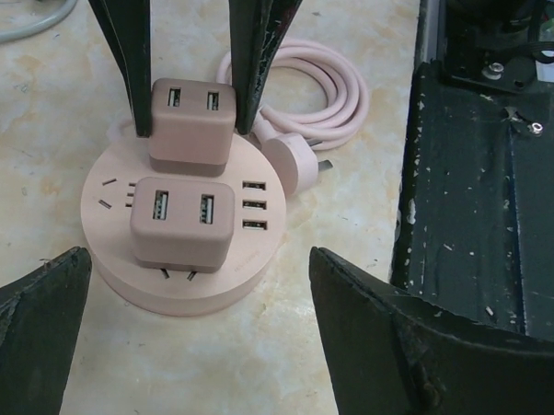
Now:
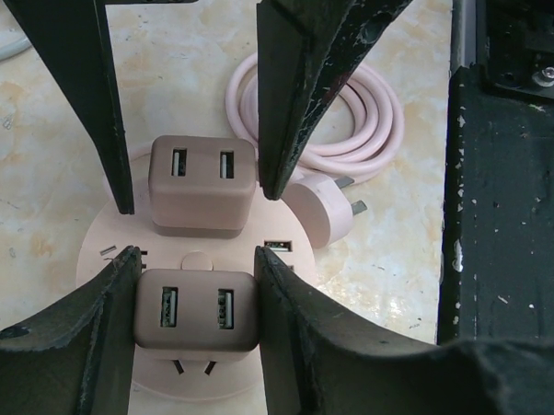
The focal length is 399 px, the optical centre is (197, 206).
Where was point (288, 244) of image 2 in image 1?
[263, 185]
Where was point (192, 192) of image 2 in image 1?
[184, 119]
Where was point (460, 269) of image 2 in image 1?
[413, 222]
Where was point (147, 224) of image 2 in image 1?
[144, 161]
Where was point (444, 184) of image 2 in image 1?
[403, 154]
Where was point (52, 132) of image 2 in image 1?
[64, 97]
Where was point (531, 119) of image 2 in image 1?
[481, 106]
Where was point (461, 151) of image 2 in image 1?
[419, 129]
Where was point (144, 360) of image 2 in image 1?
[135, 267]
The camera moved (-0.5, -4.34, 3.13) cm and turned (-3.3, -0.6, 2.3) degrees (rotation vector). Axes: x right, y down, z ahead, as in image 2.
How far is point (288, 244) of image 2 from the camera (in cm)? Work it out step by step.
In image 1: (263, 185)
Lens distortion: small
With the camera's turn undone = (263, 185) rotated by (3.3, 0.6, -2.3) degrees = (266, 159)
Disparity in y = 159 - 244 = -85 px
Pixels from centre = 159 - 206 = -47 px
Depth = (focal length × move down - pixels from centre × move ahead) / disparity = (399 × (-4.34) - (-47) × 3.13) / (-85) = (-1731.66 - (-147.11)) / (-85) = -1584.55 / (-85) = 18.6 cm
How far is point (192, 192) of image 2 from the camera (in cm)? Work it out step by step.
In image 1: (184, 119)
Lens distortion: small
With the camera's turn undone = (184, 119) rotated by (3.3, 0.6, -2.3) degrees = (184, 95)
Disparity in y = 95 - 192 = -97 px
Pixels from centre = 95 - 206 = -111 px
Depth = (focal length × move down - pixels from centre × move ahead) / disparity = (399 × (-4.34) - (-111) × 3.13) / (-97) = (-1731.66 - (-347.43)) / (-97) = -1384.23 / (-97) = 14.3 cm
